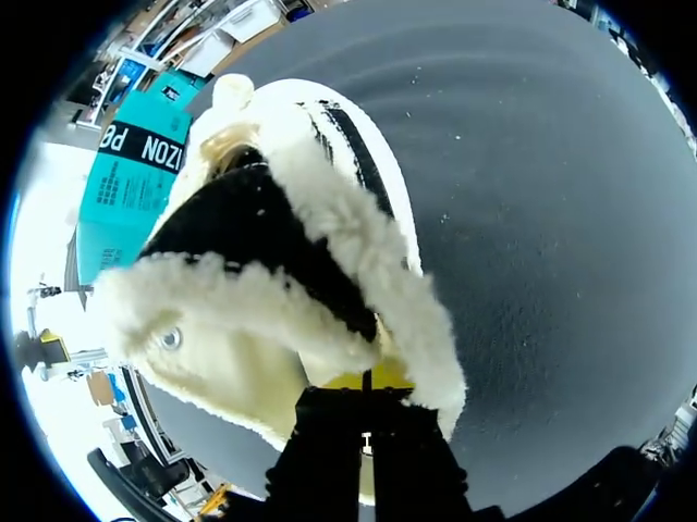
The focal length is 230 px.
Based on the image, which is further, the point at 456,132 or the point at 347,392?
the point at 456,132

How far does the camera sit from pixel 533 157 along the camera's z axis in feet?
0.312

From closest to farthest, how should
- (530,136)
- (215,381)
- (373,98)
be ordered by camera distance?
(215,381), (530,136), (373,98)

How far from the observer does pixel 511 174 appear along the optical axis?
10.1cm

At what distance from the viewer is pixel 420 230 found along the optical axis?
11.8 cm

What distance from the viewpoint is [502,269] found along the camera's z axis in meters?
0.104

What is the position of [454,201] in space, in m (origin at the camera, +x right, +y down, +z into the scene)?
(0.049, -0.041, 0.112)

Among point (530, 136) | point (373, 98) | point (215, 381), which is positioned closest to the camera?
point (215, 381)

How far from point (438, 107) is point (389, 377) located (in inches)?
6.26

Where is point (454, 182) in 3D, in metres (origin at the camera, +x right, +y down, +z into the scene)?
(0.051, -0.052, 0.112)

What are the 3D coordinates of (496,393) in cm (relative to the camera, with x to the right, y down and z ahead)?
(7.5, 6.6, 10.2)

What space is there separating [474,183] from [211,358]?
0.150 m

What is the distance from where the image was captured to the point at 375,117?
128 millimetres

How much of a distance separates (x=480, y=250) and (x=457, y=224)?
0.060 feet

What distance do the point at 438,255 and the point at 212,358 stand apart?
0.377 feet

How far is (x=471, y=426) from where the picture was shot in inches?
4.13

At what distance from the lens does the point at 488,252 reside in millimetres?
107

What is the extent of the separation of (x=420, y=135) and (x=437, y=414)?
0.474ft

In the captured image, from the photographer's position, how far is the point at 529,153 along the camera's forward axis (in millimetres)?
96

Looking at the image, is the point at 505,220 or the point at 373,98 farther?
the point at 373,98

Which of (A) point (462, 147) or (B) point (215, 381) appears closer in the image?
(B) point (215, 381)

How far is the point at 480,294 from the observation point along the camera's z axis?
0.354ft
